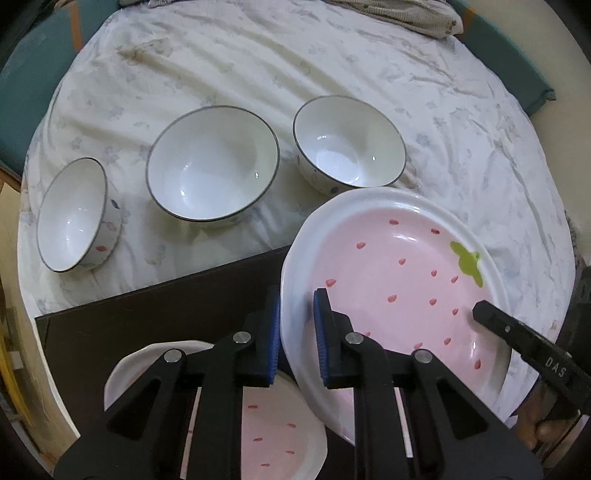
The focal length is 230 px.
| the dark tray located at <147, 317> range from camera (centimetres) | 16.6 |
| the pink plate located at <399, 280>-to-sheet located at <258, 73> depth gap (centimetres) | 8.4 |
| nearer the camera, point <351, 339> or point <245, 246> | point <351, 339> |
